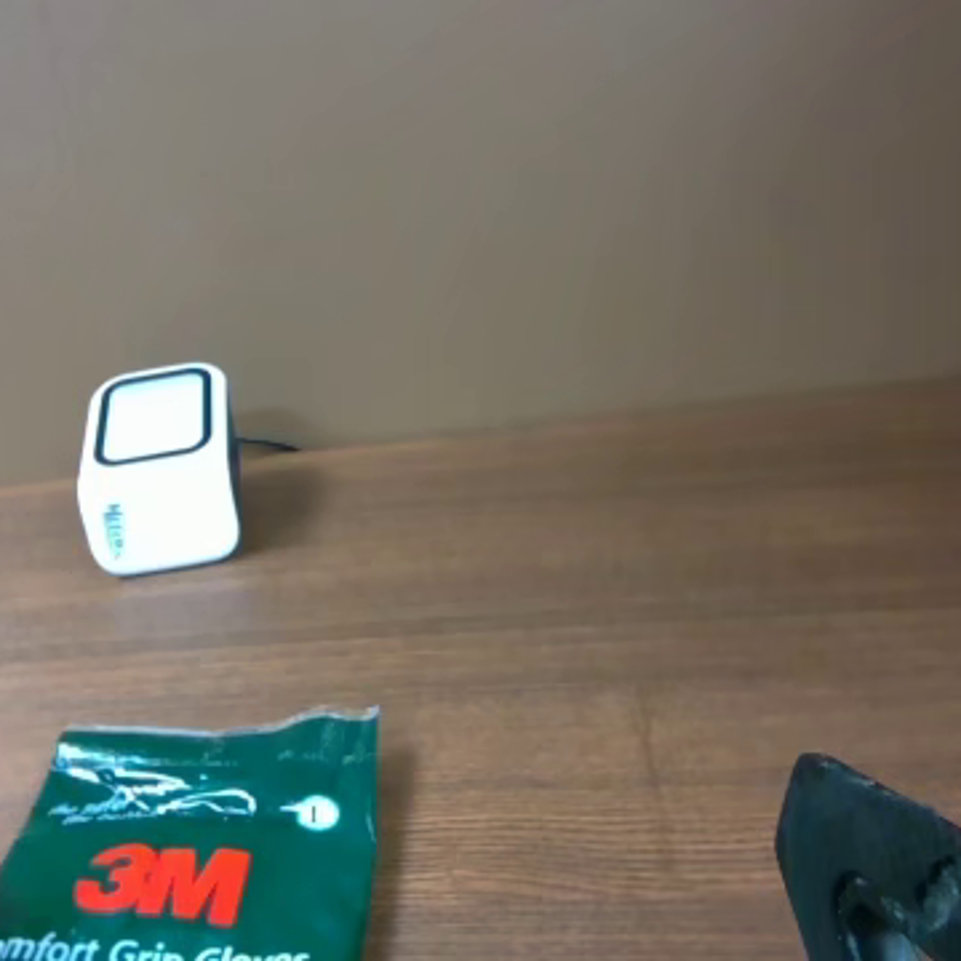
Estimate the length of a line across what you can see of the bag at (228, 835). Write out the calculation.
True span ≈ 13.2 cm
Edges: (22, 835), (375, 835)
Span in the image = 375 - 22 = 353 px
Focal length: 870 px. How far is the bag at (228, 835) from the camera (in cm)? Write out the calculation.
Distance = focal length * true span / span in the image = 870 * 13.2 / 353 = 32.5 cm
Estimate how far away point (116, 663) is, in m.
0.442
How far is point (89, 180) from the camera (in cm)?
56.7
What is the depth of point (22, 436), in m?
0.659
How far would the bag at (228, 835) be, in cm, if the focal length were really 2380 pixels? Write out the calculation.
Distance = focal length * true span / span in the image = 2380 * 13.2 / 353 = 89.0 cm
